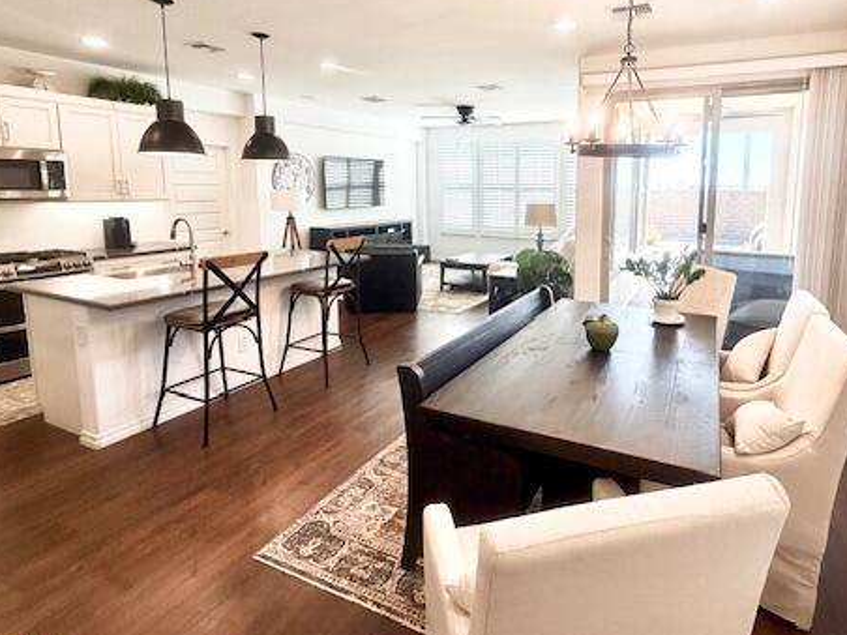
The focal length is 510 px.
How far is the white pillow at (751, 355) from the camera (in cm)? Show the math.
Endpoints: (723, 354), (770, 354)
Real size ≈ 24.7 cm
Size in pixels = 770 − 723 = 47 px
Distance = focal length × real size ÷ size in pixels = 510 × 24.7 ÷ 47 = 268.0 cm
